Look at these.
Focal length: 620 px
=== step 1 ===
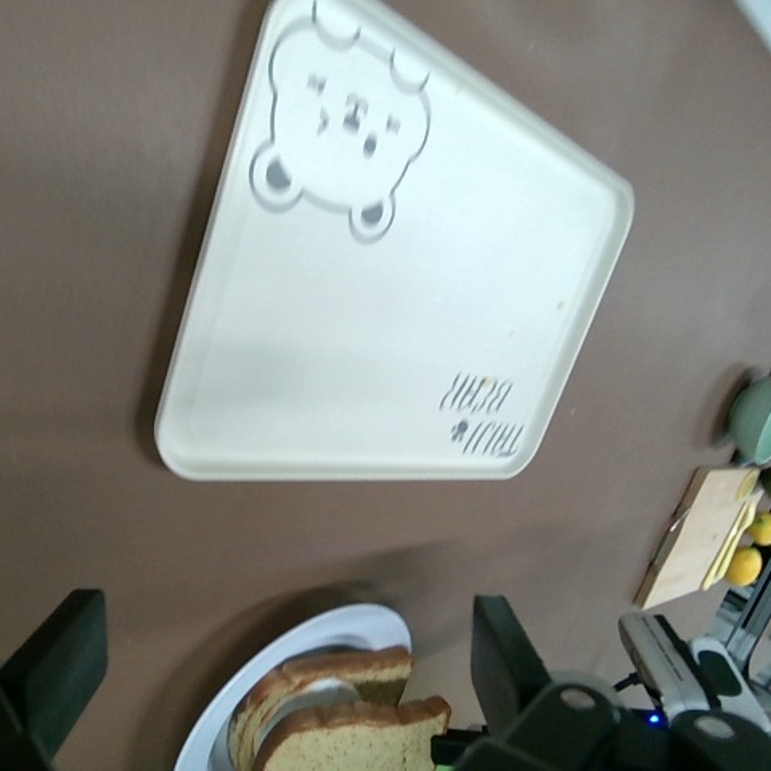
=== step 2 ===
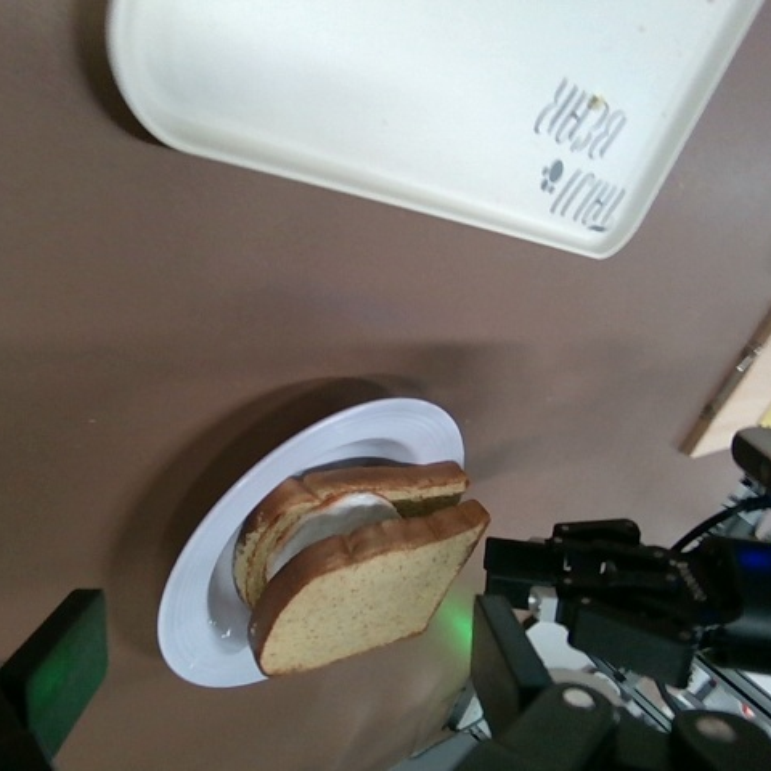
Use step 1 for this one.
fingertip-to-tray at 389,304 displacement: Right: 4.9 cm / up: 9.8 cm / forward: 25.3 cm.
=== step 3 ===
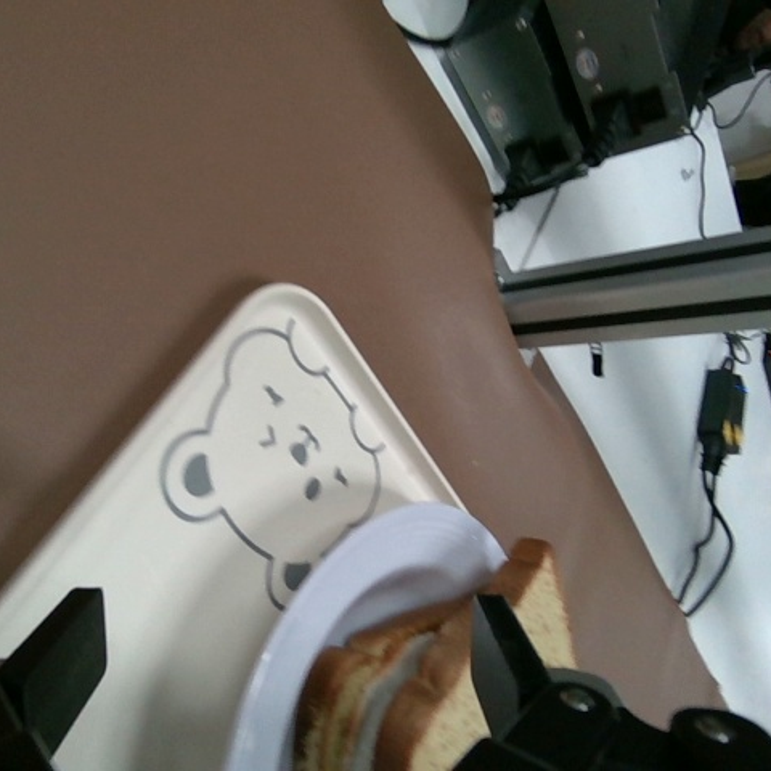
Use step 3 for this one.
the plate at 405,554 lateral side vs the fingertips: Right.
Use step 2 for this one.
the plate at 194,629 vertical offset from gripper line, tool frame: Down: 8.3 cm.
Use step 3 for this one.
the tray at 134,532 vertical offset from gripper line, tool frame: Up: 0.6 cm.
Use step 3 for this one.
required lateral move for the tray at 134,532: Left.
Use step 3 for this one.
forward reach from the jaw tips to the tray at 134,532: 6.1 cm.
